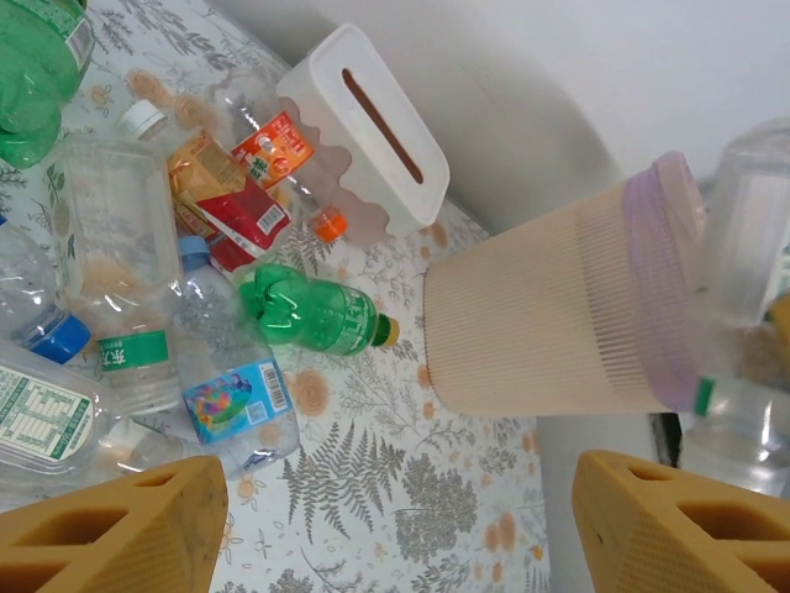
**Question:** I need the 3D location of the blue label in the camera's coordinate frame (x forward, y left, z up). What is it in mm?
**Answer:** (300, 92, -64)

